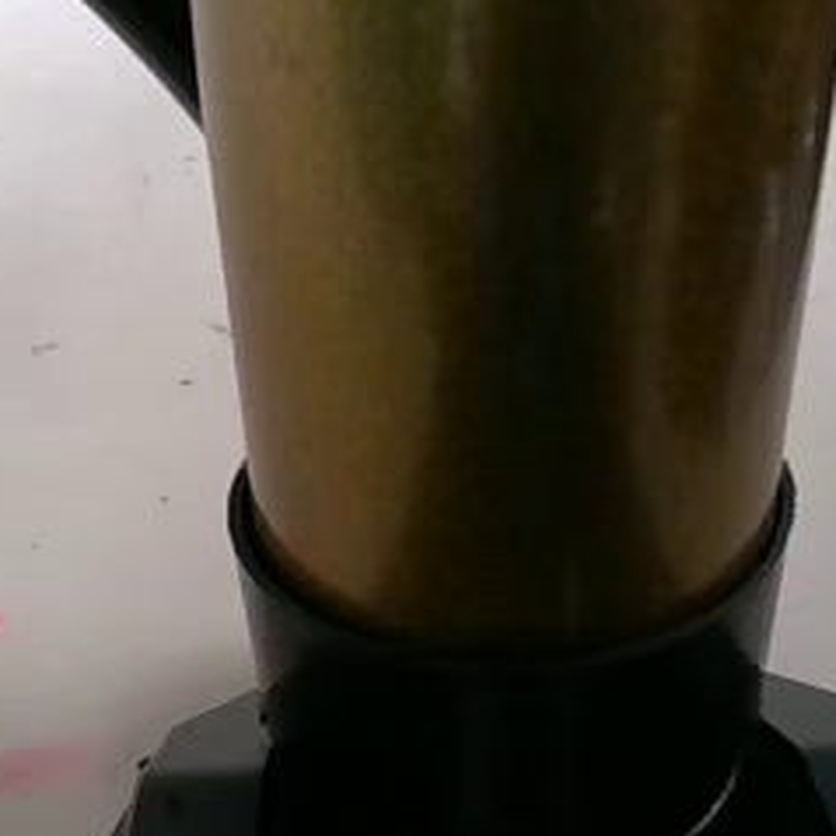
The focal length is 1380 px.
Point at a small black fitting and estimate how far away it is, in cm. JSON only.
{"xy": [501, 809], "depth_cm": 7.1}
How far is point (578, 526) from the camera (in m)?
0.062
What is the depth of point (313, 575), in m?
0.069
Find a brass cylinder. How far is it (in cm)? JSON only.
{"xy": [473, 477], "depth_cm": 6.1}
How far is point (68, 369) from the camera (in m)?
0.151
